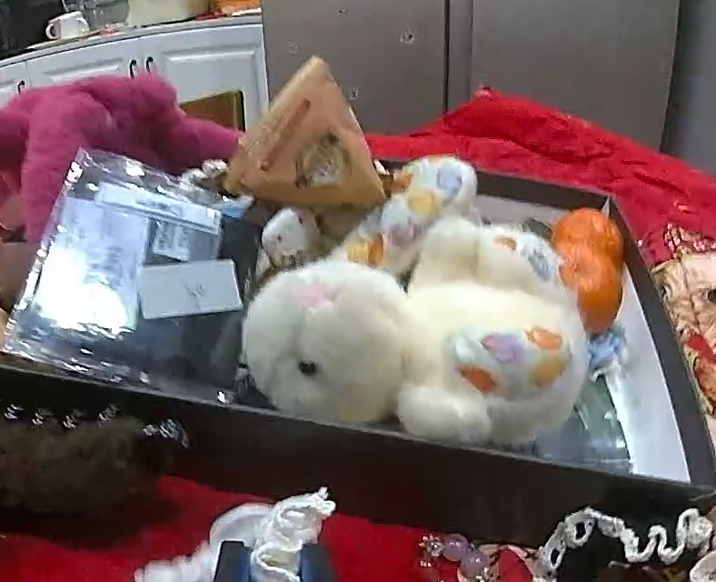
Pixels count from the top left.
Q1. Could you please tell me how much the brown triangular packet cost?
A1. I'm sorry, but I can't tell its price from the photo.

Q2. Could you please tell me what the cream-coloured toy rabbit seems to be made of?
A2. Soft, plush fabric.

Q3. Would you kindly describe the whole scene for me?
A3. A dark-edged, shallow box sits on a red cloth, holding a cream plush toy with colourful patches, a shiny clear plastic package, a brown triangular packet and some orange fruit. Around it are a fluffy pink item and pieces of white frilly trim. White cabinets and a large grey appliance or cupboard stand in the background.

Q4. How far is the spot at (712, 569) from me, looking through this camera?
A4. Approximately 11.3 centimetres

